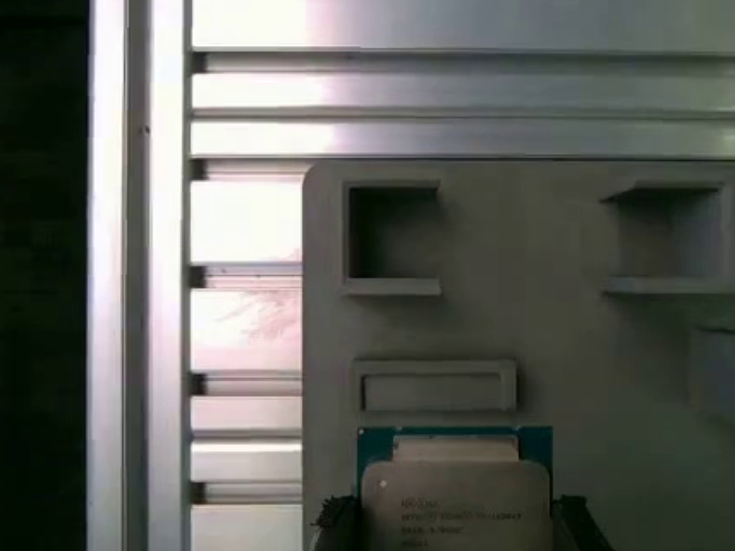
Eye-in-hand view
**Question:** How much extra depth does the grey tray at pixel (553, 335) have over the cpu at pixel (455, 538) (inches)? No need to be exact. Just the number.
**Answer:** 4

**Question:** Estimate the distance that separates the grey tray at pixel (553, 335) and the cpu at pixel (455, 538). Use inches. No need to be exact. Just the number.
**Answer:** 4

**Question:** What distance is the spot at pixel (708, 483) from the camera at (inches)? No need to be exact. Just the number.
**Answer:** 10

